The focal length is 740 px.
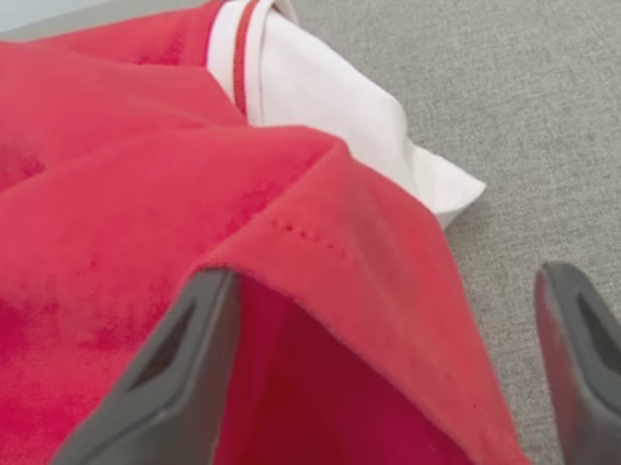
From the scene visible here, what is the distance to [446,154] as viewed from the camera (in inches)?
9.61

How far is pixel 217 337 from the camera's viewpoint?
10.0cm

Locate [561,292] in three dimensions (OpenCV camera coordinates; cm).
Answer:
(3.6, 0.9, 10.3)

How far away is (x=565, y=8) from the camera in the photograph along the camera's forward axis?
28.9 centimetres

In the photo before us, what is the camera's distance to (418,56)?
0.961 feet

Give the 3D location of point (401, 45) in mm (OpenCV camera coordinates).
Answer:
(38, -77, 304)

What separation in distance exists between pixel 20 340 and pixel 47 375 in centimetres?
1.1

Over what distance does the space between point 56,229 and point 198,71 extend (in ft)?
0.236

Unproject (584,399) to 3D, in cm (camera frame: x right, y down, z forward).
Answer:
(3.3, 2.0, 8.4)

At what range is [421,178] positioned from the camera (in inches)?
8.26

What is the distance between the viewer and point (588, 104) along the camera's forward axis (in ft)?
0.788

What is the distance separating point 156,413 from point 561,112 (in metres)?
0.195

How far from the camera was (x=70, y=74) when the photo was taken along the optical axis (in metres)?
0.221

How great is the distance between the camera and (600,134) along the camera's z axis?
22.8cm

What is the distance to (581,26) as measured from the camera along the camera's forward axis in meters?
0.275
